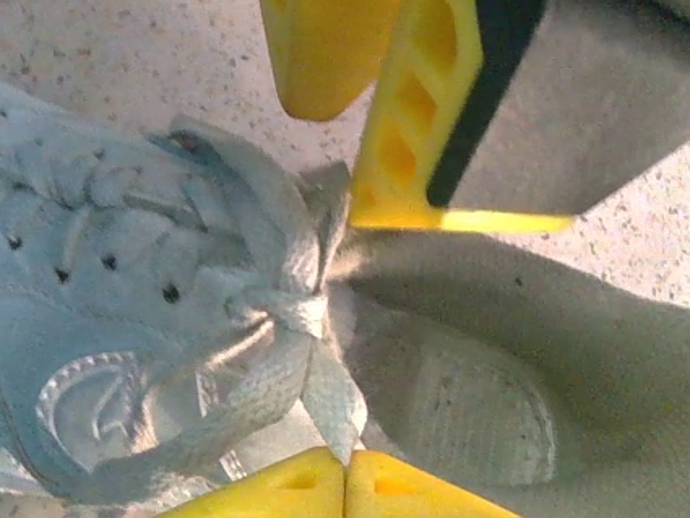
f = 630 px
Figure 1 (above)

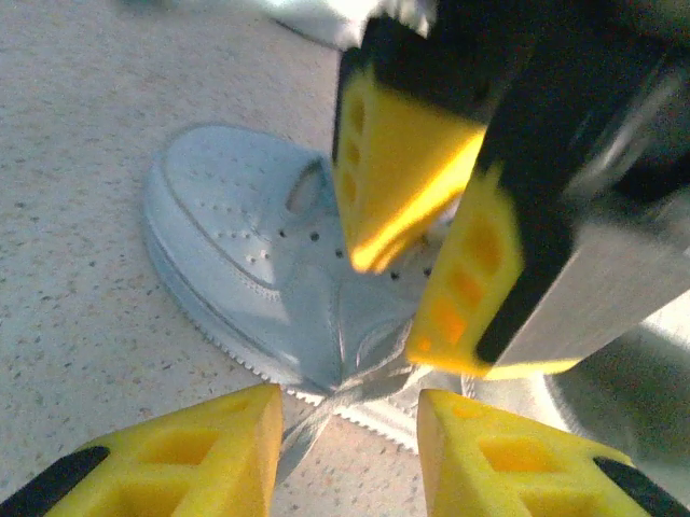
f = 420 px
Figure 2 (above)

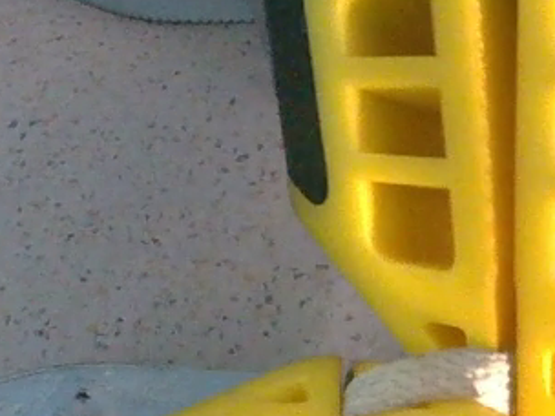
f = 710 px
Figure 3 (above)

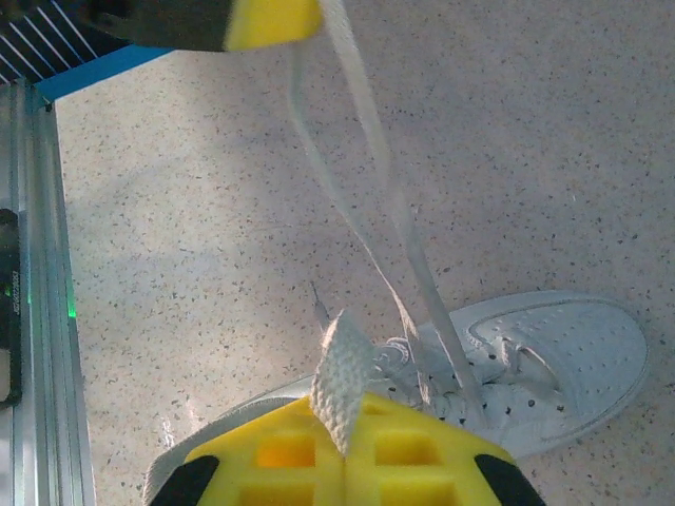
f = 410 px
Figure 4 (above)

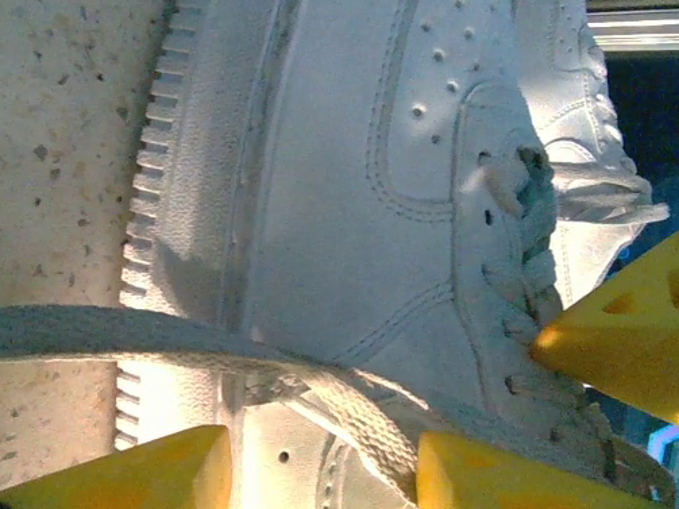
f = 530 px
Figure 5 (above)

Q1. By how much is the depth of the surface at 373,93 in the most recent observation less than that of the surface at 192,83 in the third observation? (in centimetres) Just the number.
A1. 19.1

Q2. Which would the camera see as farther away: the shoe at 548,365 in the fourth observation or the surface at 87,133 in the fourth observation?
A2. surface at 87,133 in the fourth observation

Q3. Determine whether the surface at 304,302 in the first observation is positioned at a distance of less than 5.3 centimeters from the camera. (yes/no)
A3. No

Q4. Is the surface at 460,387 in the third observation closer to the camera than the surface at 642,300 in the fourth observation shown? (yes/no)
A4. Yes

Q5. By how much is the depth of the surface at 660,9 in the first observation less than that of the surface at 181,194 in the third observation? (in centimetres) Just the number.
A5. 19.1

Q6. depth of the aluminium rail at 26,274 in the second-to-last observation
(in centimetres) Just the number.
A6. 37.8

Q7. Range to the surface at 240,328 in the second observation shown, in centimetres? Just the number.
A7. 18.6

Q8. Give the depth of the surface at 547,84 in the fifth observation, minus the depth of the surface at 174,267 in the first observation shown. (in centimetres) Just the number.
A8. 19.6

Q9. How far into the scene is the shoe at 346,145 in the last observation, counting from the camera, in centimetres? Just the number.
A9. 10.3

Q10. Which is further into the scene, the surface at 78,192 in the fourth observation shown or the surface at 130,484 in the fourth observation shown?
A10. surface at 78,192 in the fourth observation shown

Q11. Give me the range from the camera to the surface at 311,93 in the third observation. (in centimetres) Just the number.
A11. 8.0

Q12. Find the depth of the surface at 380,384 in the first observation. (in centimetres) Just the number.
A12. 19.9

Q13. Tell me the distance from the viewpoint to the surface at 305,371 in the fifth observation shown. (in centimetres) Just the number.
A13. 8.9

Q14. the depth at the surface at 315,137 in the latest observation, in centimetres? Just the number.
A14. 10.1

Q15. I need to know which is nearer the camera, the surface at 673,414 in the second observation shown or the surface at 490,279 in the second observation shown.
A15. surface at 490,279 in the second observation shown

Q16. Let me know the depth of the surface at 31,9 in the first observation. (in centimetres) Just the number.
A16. 22.0

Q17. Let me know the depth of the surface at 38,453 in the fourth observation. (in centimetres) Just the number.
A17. 30.4

